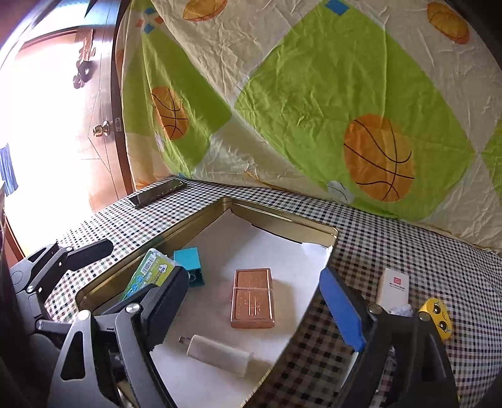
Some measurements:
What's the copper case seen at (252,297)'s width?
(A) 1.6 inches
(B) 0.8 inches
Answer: A
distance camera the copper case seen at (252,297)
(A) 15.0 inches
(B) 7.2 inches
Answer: B
